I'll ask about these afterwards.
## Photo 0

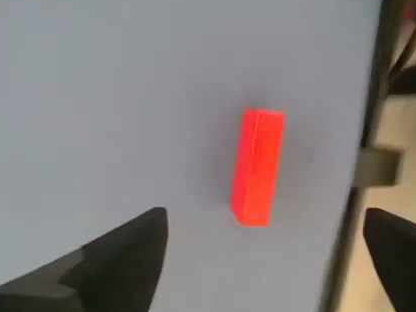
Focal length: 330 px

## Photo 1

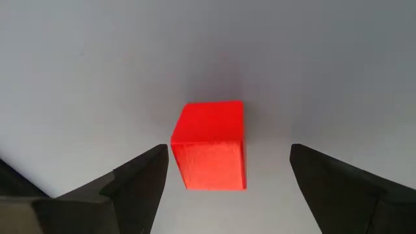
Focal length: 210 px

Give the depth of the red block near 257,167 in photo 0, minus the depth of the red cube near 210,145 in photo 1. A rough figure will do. 0.09 metres
